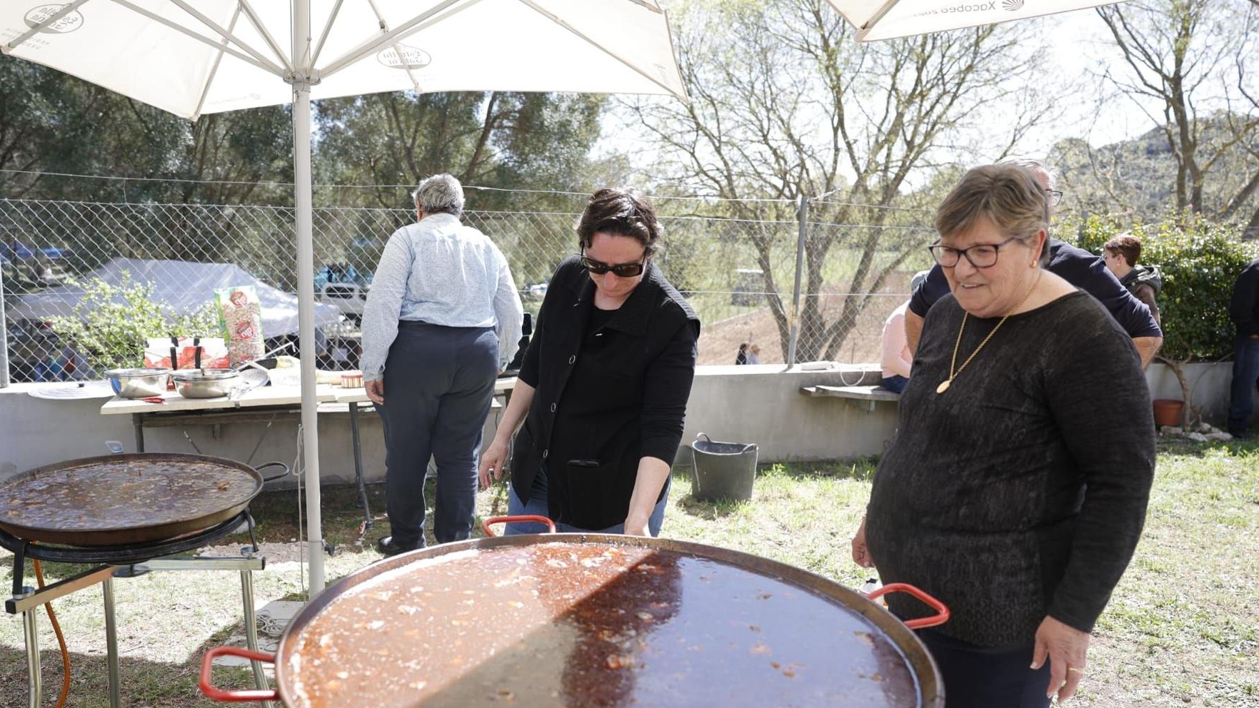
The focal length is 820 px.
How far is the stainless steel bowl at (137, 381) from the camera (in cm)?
505.9
